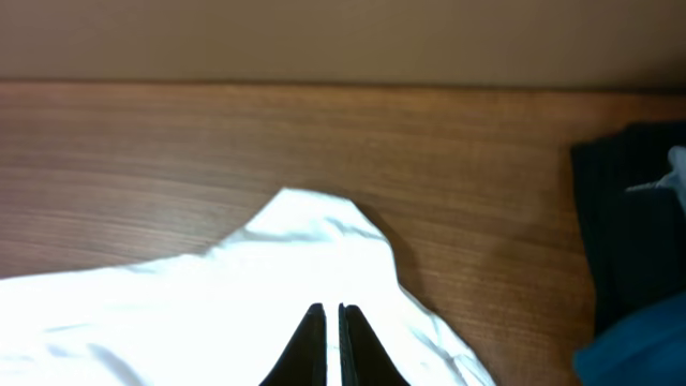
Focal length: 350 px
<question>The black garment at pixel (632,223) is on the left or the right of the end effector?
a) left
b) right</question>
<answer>b</answer>
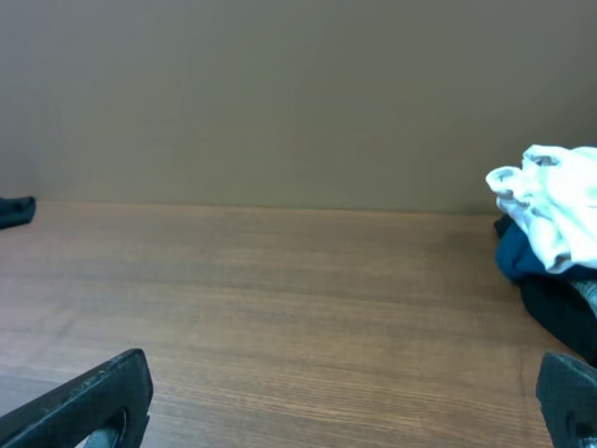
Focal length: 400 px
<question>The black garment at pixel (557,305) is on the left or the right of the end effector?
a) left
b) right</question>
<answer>b</answer>
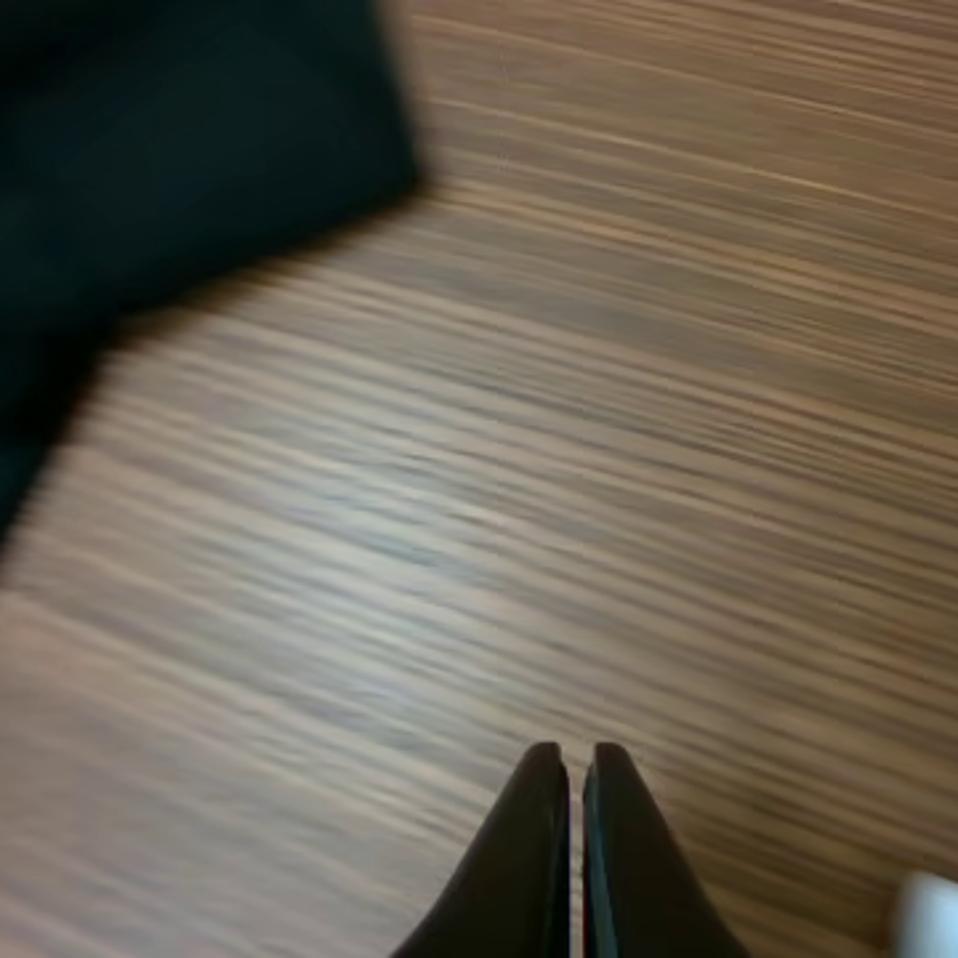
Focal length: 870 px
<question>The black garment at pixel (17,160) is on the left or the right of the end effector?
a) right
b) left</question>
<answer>b</answer>
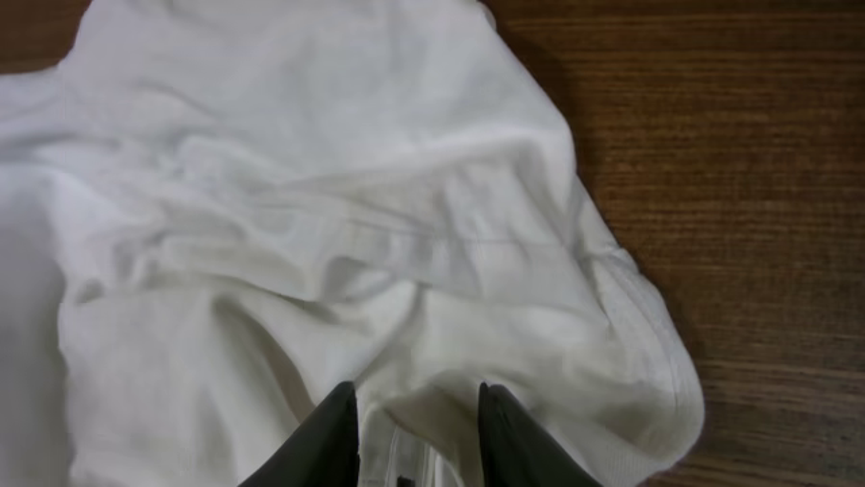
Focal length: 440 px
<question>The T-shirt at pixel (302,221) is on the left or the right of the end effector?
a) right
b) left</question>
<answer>b</answer>
